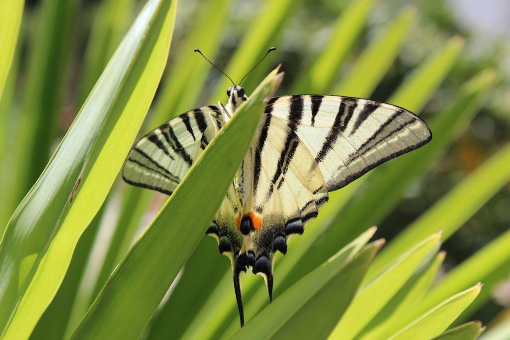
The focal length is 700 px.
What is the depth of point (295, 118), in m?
0.16
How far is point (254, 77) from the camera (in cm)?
19.3
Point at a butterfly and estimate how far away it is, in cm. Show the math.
Position in the image: (275, 165)
Edges: (127, 182), (426, 126)
Size in pixels = sqrt((426 - 127)**2 + (182 - 126)**2) = 304 px
Actual size ~ 7.0 cm
Distance from the camera = focal length * actual size / size in pixels = 700 * 7.0 / 304 = 16.1 cm
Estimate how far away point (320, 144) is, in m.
0.16
